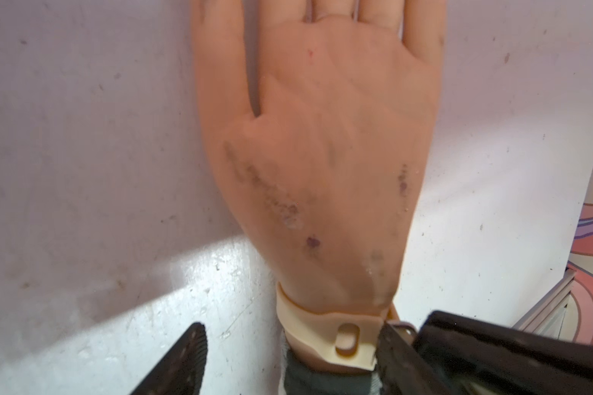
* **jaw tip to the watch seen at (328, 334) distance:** 23mm
